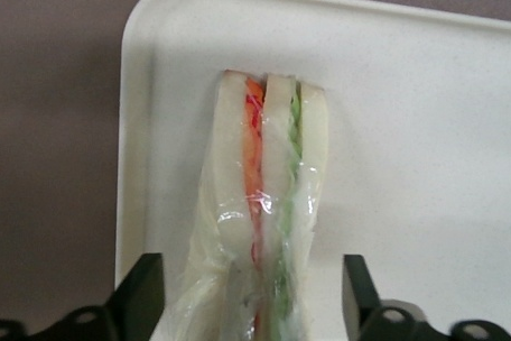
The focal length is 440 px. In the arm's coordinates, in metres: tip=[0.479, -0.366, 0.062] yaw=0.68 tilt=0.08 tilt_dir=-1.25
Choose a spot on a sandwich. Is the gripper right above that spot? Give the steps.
Sandwich: pixel (269, 158)
Where the gripper would land: (255, 270)
Error right in the image ~ 0.004 m
Error up in the image ~ 0.037 m
Image right, in the arm's axes = (cos(yaw), sin(yaw)) = (cos(0.68), sin(0.68)) = (0.778, 0.629)
Image up, in the arm's axes = (-sin(yaw), cos(yaw)) = (-0.629, 0.778)
Move = error right * image right + error up * image up = 0.004 * (0.778, 0.629) + 0.037 * (-0.629, 0.778) = (-0.020, 0.031) m
New position = tip + move = (0.479, -0.366) + (-0.020, 0.031) = (0.459, -0.335) m
Length of the move = sqrt((-0.020)**2 + 0.031**2) = 0.037 m
Lined up (within 0.02 m)? 0.037 >= 0.02, so no
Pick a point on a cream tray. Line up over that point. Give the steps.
Cream tray: pixel (465, 137)
Where the gripper would land: (255, 270)
Error right in the image ~ 0.097 m
Error up in the image ~ 0.036 m
Image right, in the arm's axes = (cos(yaw), sin(yaw)) = (cos(0.68), sin(0.68)) = (0.778, 0.629)
Image up, in the arm's axes = (-sin(yaw), cos(yaw)) = (-0.629, 0.778)
Move = error right * image right + error up * image up = 0.097 * (0.778, 0.629) + 0.036 * (-0.629, 0.778) = (0.053, 0.089) m
New position = tip + move = (0.479, -0.366) + (0.053, 0.089) = (0.532, -0.277) m
Length of the move = sqrt(0.053**2 + 0.089**2) = 0.104 m
Lined up to begin with (within 0.02 m)? 0.104 >= 0.02, so no
